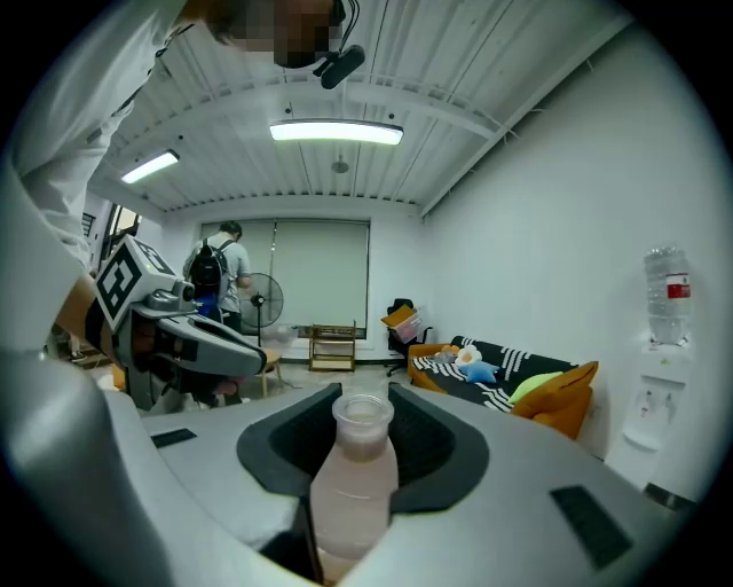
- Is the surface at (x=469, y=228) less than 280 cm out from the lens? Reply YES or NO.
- YES
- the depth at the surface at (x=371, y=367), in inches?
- About 109.4 in.
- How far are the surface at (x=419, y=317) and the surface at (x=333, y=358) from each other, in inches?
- approx 61.5 in
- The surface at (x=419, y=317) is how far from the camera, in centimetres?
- 261.4 cm or so.
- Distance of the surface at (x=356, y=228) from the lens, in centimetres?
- I'd estimate 319.6 cm.
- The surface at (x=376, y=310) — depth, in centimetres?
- Its depth is about 299.6 cm.
